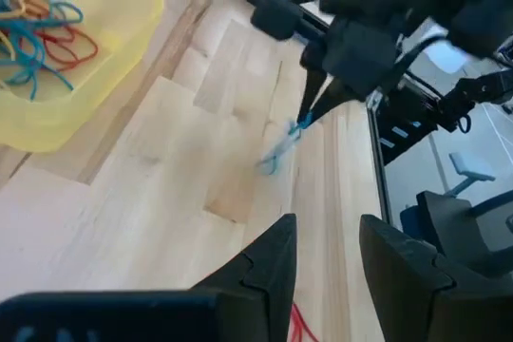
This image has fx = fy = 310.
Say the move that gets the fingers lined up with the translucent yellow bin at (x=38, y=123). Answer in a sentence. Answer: I'd say 0.183m left and 0.018m up.
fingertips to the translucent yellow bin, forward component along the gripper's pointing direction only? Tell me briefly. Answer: Roughly 0.101m ahead of the tips.
